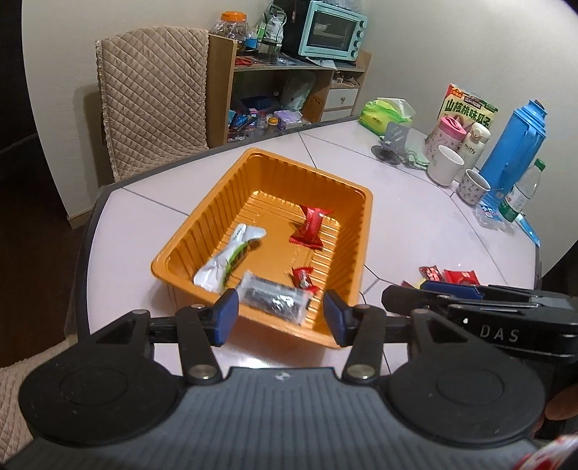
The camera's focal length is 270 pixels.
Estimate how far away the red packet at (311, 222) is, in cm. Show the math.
Physical size ≈ 6.0 cm
Opposite edges: (305, 246), (315, 208)
Apparent size = √((315 - 305)² + (246 - 208)²) = 39 px
Distance from the camera = focal length × physical size / apparent size = 270 × 6.0 / 39 = 41.5 cm
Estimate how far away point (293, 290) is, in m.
0.32
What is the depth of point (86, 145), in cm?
97.1
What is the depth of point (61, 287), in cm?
92.1
